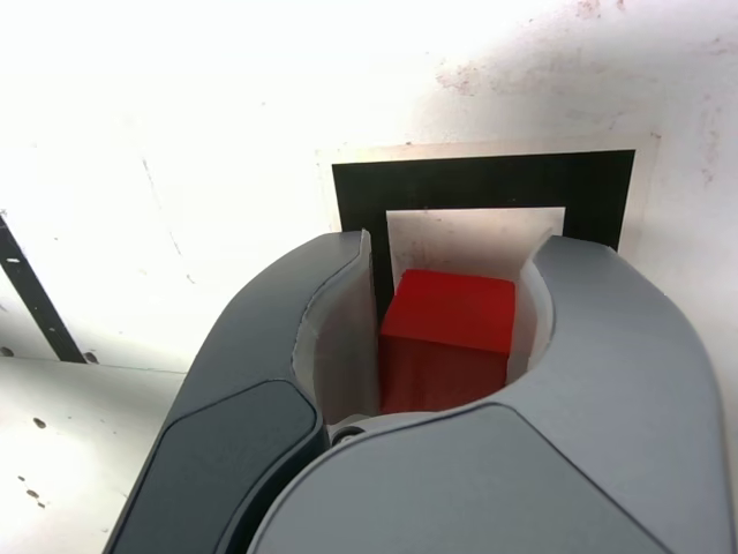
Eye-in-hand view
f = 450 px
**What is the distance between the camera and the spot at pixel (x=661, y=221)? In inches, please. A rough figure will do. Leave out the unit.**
6

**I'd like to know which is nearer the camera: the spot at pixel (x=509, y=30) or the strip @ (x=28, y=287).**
spot at pixel (x=509, y=30)

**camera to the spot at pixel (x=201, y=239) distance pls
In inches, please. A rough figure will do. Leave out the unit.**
8

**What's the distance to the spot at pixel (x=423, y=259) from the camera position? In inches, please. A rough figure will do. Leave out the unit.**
7

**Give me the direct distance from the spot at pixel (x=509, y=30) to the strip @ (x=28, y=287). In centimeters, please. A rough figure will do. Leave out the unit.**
26

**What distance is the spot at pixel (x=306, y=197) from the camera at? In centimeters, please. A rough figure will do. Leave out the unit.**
17

